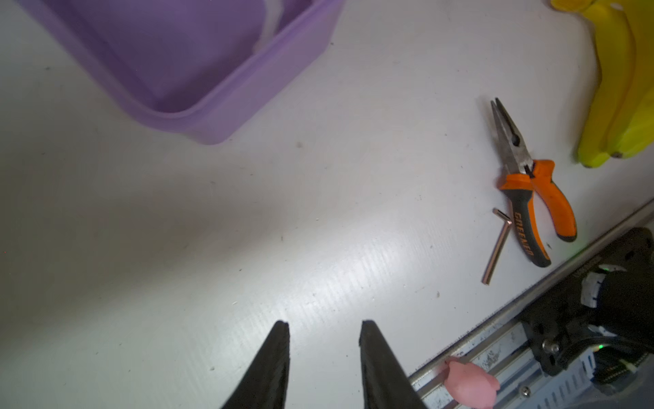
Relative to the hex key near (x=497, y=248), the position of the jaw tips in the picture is lower.
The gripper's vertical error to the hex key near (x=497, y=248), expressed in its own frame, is 0.053 m down.
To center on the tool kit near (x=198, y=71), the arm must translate left.
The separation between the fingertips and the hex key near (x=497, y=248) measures 0.222 m.
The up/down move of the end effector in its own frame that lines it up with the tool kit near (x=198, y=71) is 0.095 m up.
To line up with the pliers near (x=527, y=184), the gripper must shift right.
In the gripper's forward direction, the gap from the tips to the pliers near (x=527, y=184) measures 0.137 m.
